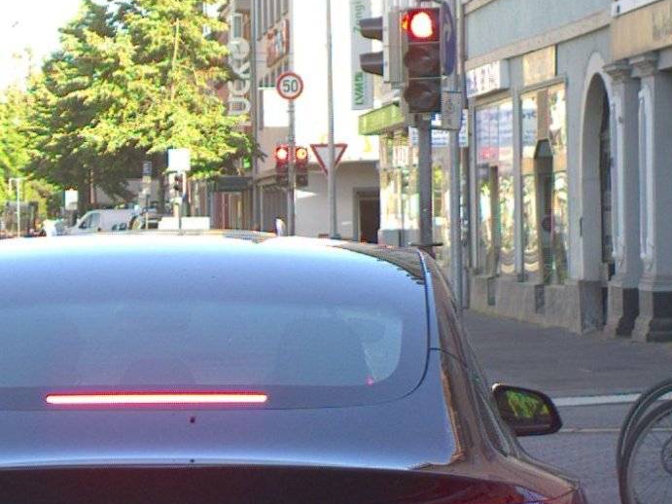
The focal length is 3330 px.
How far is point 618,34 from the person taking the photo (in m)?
42.5

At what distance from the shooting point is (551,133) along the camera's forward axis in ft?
161

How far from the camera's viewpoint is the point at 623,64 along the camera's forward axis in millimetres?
42158

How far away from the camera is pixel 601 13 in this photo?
43610 mm

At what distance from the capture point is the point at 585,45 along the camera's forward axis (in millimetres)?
45078

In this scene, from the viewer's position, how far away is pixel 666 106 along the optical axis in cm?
3927
